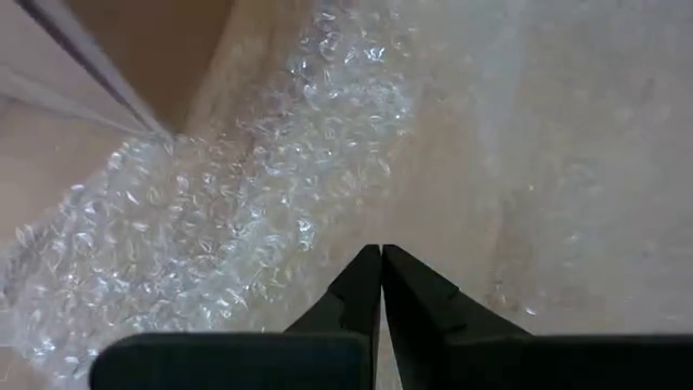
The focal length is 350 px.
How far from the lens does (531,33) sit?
7.08 inches

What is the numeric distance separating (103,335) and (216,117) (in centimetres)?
8.5

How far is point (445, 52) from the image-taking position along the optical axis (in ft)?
0.546

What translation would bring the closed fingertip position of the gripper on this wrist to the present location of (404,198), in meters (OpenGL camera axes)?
(0.012, 0.019, -0.034)

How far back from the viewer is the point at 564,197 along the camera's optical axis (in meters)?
0.158

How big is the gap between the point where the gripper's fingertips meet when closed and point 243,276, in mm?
51

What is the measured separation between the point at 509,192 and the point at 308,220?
8.9 centimetres

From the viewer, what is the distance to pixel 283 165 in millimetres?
138

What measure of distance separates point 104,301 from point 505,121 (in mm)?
175

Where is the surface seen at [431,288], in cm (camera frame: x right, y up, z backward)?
(1.7, -1.9, -7.5)

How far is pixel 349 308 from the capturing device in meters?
0.066

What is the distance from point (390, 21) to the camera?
165mm

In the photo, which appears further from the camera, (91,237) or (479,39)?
(479,39)

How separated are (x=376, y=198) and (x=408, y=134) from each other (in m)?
0.033

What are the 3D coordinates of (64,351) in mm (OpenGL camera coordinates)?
(-90, -48, -110)

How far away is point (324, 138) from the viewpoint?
0.144 metres

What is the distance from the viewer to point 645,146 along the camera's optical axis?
174 mm

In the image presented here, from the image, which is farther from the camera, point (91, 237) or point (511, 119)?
point (511, 119)

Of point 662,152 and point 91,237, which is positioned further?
point 662,152

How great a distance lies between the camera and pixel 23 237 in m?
0.116

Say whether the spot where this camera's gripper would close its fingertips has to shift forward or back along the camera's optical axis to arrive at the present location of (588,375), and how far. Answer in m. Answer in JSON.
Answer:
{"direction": "back", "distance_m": 0.074}

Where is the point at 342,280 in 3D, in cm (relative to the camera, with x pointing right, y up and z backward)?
(-0.2, -1.8, -7.9)

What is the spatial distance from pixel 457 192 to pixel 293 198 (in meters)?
0.069

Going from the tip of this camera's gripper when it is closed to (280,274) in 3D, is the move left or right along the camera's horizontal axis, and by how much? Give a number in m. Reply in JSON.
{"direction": "left", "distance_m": 0.035}

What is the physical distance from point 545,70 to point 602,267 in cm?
9.8
